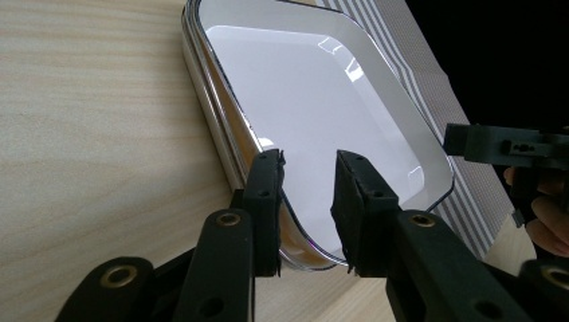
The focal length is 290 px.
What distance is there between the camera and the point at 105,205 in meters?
0.10

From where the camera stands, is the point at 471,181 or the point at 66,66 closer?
the point at 66,66

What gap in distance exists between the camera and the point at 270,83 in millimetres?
174

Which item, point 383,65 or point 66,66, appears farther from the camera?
point 383,65

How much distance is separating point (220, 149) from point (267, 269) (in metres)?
0.07

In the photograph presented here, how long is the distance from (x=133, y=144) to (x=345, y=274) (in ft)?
0.43

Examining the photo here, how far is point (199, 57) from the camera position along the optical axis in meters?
0.12

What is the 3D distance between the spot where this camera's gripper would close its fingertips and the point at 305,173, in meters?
0.05

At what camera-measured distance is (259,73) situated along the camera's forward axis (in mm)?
172

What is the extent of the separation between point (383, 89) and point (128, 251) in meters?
0.20

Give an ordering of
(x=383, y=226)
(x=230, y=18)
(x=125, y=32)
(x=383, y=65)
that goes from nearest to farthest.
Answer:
(x=383, y=226) → (x=125, y=32) → (x=230, y=18) → (x=383, y=65)

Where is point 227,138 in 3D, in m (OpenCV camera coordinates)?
(-0.022, -0.009, 0.111)

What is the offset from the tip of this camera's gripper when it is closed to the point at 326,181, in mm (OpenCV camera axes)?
(15, 4, 54)

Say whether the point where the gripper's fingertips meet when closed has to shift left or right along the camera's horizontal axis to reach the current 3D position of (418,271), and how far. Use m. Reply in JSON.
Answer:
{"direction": "right", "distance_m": 0.017}

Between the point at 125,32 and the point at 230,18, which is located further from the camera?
the point at 230,18

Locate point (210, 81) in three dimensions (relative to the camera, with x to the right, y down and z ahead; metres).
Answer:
(-0.029, -0.031, 0.114)

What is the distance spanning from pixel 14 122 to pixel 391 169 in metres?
0.20

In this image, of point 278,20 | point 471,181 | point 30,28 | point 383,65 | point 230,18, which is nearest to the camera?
point 30,28

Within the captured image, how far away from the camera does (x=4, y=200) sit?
0.09m

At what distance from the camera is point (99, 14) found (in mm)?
132

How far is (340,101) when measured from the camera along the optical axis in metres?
0.20

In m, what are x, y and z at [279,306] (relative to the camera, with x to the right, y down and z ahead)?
(-0.002, 0.067, 0.134)

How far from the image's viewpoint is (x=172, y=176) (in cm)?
12.5

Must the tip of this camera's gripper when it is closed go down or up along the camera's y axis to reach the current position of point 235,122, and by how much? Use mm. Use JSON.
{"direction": "up", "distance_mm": 22}

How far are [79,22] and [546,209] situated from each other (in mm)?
319

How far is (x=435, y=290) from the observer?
5.1 cm

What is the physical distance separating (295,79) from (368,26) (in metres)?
0.21
